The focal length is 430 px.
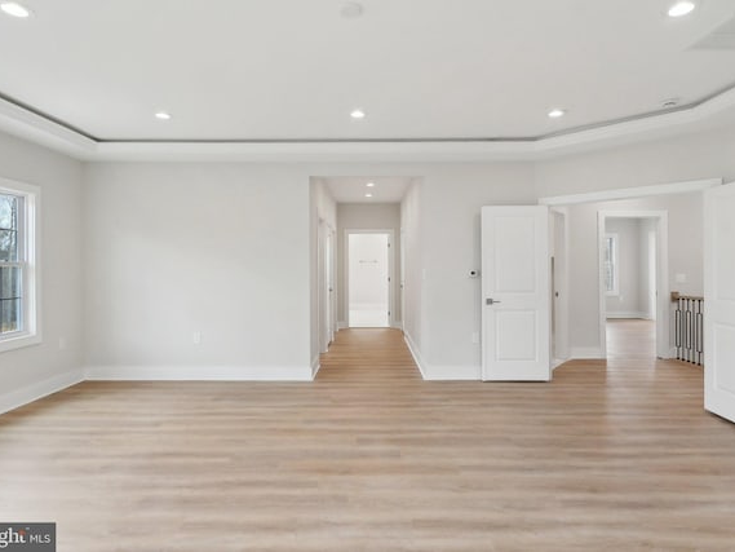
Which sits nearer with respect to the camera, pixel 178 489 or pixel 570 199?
pixel 178 489

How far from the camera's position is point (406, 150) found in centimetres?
453

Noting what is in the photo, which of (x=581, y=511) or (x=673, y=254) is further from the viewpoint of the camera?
(x=673, y=254)

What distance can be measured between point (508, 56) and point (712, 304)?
2.83 m

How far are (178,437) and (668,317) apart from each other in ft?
21.5

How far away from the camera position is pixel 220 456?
297 cm

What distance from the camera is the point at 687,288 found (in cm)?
609

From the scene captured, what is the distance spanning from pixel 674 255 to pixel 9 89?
7898mm

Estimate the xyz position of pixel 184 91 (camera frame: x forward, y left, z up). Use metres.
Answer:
(3.38, 1.43, 1.45)

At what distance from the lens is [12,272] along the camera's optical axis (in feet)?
14.0

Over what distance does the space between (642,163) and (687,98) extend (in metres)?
0.88

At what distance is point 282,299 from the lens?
502 cm

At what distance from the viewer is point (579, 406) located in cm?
396

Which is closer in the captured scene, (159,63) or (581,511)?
(581,511)

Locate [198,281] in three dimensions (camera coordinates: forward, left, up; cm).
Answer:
(501, 197, -6)

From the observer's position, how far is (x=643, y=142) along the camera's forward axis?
13.7 feet

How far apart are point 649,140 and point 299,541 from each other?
4.54m

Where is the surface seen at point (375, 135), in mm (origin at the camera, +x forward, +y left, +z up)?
(4370, -83, 1448)

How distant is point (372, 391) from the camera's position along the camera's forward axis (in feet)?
14.9

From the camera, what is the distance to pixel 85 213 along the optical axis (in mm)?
5040

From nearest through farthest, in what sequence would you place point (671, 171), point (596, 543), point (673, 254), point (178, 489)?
point (596, 543), point (178, 489), point (671, 171), point (673, 254)

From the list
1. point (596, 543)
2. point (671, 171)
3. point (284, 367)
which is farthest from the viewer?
point (284, 367)

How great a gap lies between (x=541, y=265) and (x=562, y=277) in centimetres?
146
